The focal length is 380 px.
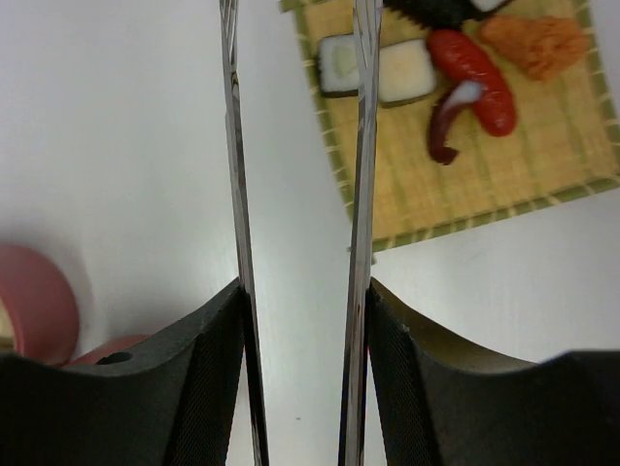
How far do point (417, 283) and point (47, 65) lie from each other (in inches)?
15.30

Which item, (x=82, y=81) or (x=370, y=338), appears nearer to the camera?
(x=370, y=338)

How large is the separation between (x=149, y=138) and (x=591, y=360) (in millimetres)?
363

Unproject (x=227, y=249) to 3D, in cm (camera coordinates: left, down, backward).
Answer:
(7.4, 1.5, -34.2)

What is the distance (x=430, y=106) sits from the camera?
0.31 meters

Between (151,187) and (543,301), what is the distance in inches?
13.99

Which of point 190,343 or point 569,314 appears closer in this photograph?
point 190,343

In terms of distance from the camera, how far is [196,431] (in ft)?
0.26

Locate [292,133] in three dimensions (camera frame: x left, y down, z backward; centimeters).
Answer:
(1.4, -8.4, -32.4)

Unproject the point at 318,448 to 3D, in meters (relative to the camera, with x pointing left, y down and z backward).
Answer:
(-0.008, 0.200, -0.352)

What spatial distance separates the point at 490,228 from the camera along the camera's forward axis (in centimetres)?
31.4

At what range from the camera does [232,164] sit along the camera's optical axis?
333mm

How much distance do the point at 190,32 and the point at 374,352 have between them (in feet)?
1.04

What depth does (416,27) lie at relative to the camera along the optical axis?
0.30 m

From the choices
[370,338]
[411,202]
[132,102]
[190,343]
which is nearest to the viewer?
[190,343]

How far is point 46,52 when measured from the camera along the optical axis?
13.55 inches

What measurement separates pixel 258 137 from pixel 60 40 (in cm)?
20.6

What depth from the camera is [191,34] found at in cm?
32.6

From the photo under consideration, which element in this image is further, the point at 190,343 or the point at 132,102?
the point at 132,102

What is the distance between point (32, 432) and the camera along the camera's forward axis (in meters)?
0.04

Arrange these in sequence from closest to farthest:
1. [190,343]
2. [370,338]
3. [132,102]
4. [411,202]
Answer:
1. [190,343]
2. [370,338]
3. [411,202]
4. [132,102]

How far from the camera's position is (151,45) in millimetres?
331

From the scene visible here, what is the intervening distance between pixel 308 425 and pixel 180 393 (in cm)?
31.8
